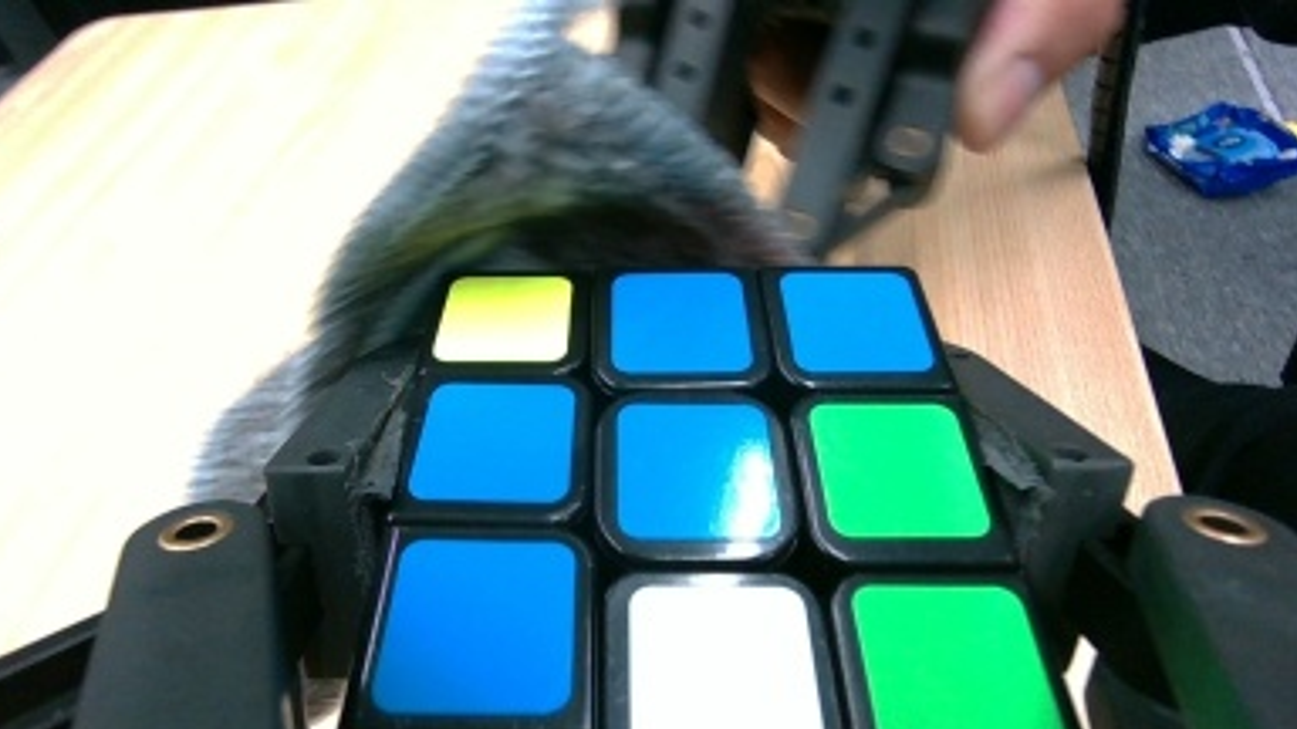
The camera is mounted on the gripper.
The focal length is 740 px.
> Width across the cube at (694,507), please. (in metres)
It measures about 0.019 m.
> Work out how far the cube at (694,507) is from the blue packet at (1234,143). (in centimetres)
Around 149.0 cm.
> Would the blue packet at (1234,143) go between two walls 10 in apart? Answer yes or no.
yes
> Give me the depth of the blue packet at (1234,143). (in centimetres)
113.5 cm from the camera.
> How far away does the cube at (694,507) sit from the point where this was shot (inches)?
About 3.0 in.
